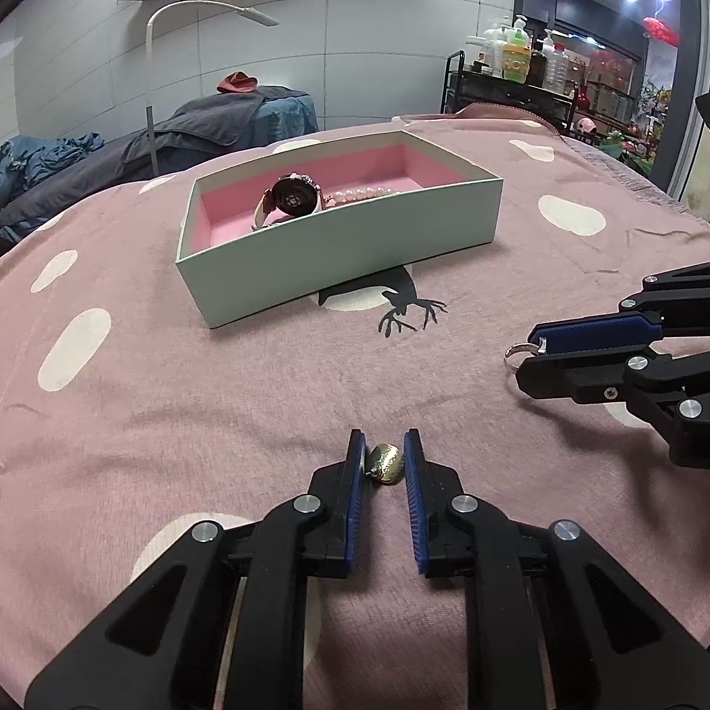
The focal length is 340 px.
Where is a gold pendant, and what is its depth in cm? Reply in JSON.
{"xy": [388, 463], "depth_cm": 11.7}
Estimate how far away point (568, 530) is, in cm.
6.4
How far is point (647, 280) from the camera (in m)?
0.118
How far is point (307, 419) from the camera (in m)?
0.134
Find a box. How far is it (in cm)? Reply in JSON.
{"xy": [361, 246], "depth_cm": 18.4}
